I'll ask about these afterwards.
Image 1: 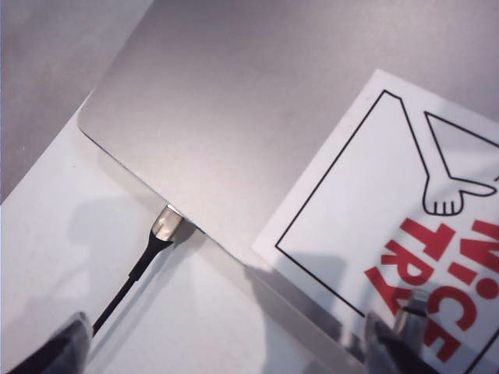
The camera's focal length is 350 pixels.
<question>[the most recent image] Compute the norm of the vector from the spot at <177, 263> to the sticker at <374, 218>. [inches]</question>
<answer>4.0 inches</answer>
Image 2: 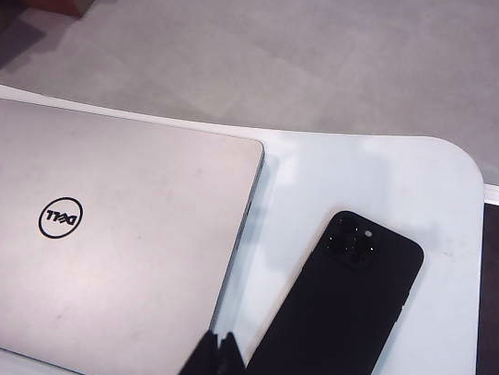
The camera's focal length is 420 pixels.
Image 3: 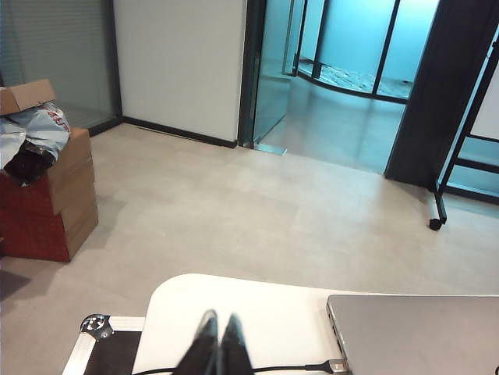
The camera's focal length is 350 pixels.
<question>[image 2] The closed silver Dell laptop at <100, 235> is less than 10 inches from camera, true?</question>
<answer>no</answer>
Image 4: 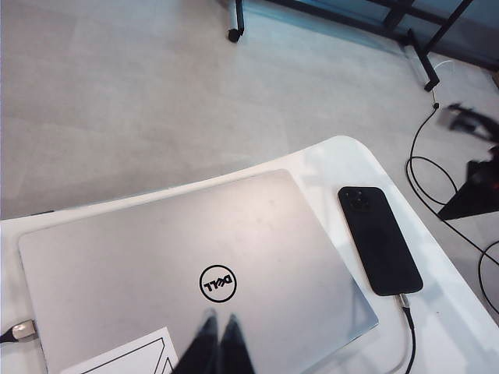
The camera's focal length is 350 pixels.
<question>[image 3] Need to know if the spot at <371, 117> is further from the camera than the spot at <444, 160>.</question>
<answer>yes</answer>
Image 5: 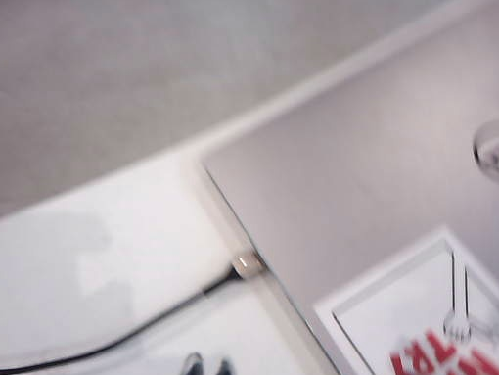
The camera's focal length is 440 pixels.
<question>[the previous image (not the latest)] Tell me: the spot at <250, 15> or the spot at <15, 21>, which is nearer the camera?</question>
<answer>the spot at <15, 21></answer>
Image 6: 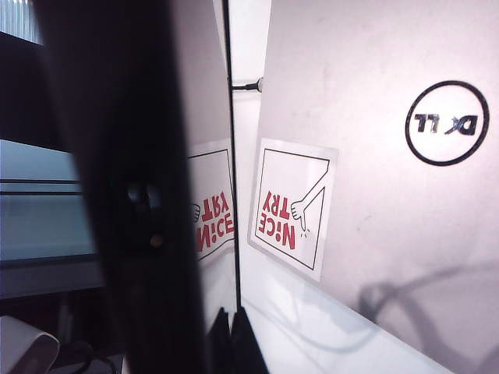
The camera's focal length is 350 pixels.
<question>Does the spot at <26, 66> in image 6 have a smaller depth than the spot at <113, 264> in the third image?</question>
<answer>yes</answer>
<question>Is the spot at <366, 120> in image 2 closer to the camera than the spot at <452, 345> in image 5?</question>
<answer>no</answer>
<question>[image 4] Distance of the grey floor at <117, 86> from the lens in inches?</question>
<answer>56.1 inches</answer>
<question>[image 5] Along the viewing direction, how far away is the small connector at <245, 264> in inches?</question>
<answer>10.7 inches</answer>
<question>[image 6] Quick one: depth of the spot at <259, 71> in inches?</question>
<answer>13.4 inches</answer>
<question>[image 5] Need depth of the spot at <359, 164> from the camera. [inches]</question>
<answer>11.3 inches</answer>
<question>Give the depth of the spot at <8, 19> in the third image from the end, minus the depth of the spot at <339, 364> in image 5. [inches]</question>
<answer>47.1 inches</answer>
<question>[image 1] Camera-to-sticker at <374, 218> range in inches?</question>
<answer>5.3 inches</answer>
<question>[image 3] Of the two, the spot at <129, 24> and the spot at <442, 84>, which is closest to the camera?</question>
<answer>the spot at <442, 84></answer>
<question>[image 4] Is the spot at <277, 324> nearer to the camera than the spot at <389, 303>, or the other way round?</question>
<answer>the spot at <277, 324></answer>
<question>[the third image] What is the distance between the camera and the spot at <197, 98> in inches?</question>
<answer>101.0 inches</answer>
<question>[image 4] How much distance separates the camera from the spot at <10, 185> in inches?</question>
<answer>42.2 inches</answer>
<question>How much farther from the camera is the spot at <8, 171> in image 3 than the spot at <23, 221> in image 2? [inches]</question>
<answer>27.3 inches</answer>
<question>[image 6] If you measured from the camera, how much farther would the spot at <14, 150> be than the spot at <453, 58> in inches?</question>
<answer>107.9 inches</answer>
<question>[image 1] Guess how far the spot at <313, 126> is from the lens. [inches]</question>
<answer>5.9 inches</answer>
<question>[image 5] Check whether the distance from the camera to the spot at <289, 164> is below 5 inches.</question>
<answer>no</answer>
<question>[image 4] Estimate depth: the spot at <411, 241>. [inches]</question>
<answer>20.8 inches</answer>
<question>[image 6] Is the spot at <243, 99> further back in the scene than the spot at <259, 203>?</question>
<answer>yes</answer>
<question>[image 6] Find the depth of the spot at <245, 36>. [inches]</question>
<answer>14.4 inches</answer>
